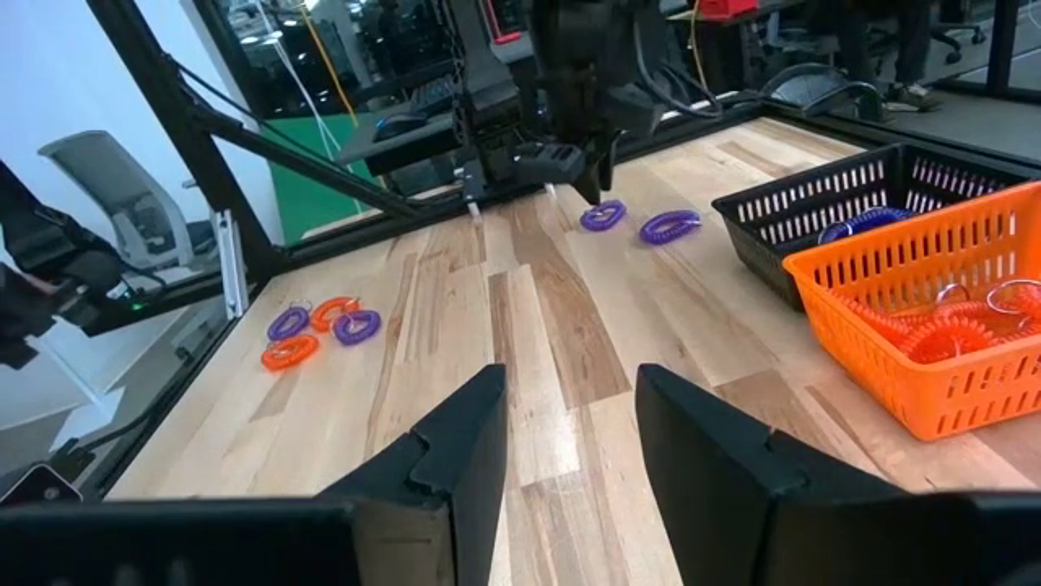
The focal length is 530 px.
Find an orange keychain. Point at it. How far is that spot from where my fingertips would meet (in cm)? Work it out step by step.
Where the fingertips would meet: pixel (581, 386), depth: about 10.9 cm
Orange keychain: pixel (342, 303), depth: about 56.6 cm
Ahead = object depth - fingertip depth = 56.6 - 10.9 = 45.7 cm
Right of the fingertips: about -21.1 cm
Down from the fingertips: about -1.0 cm
Straight-line distance = sqrt(ahead^2 + right^2 + down^2) = sqrt(45.7^2 + (-21.1)^2 + (-1.0)^2) = 50.3 cm
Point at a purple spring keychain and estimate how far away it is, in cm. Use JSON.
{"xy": [670, 225], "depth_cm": 50.8}
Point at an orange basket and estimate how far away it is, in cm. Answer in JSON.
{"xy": [970, 244], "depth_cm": 30.4}
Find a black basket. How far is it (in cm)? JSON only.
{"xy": [916, 179], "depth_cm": 38.6}
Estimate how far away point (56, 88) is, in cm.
253.5
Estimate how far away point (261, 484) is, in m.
0.361
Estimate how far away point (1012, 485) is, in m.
0.215
